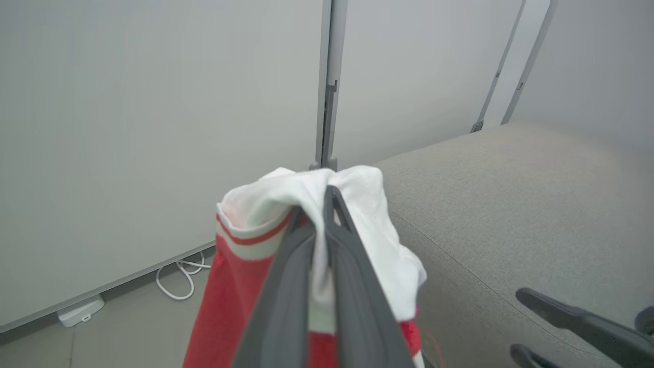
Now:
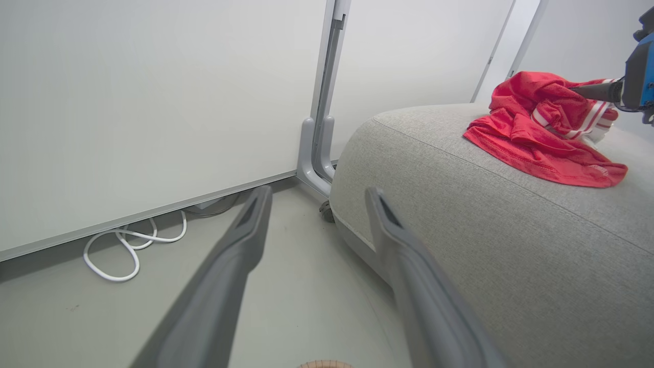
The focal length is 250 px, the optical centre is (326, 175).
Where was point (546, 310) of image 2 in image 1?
[459, 339]
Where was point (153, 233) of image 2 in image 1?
[201, 261]
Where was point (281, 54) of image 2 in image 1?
[285, 124]
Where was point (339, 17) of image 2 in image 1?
[332, 83]
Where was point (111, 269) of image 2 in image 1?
[175, 290]
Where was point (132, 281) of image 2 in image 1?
[190, 299]
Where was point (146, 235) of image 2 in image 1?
[197, 264]
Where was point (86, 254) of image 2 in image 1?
[157, 280]
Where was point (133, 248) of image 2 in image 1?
[188, 274]
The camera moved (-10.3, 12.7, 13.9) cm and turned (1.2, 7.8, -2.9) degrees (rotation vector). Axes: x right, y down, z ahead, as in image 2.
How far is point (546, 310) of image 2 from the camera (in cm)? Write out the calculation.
In image 1: (459, 339)
Lens distortion: too large to triangulate
Estimated depth ≈ 26.8 cm
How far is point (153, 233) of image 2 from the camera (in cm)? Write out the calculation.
In image 1: (201, 261)
Lens distortion: small
Corrected for the turn = (201, 261) rotated by (-1.2, -7.8, 2.9) degrees = (149, 267)
Shift in y = 267 - 233 = 34 px
Pixels from centre = 267 - 175 = 92 px
Depth = (focal length × move down - pixels from centre × move ahead) / shift = (250 × 12.7 - 92 × 13.9) / 34 = (3175 - 1278.8) / 34 = 1896.2 / 34 = 55.8 cm
